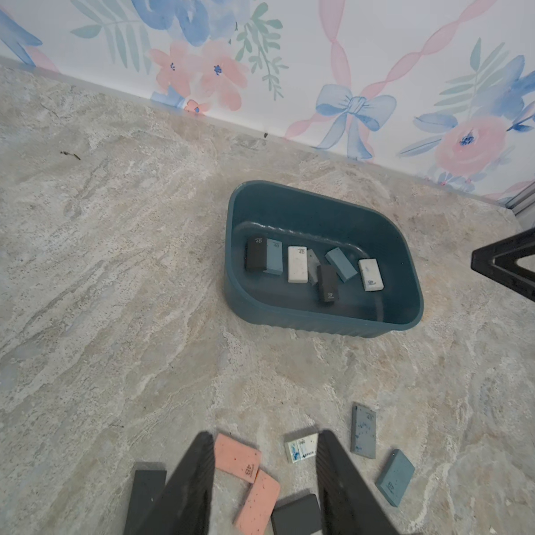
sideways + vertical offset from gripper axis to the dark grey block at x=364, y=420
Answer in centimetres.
10.4 cm to the right; 19.3 cm down
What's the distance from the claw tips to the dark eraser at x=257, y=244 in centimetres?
29.6 cm
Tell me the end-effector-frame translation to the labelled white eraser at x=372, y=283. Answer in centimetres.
14.7 cm to the right; 11.5 cm down; 30.5 cm forward
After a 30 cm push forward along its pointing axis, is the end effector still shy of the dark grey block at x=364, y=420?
No
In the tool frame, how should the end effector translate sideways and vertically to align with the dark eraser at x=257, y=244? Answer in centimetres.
1.3 cm to the left; 5.4 cm down
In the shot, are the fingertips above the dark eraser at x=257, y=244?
No
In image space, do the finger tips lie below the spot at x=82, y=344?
Yes
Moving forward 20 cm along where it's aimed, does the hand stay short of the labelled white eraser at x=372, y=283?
Yes
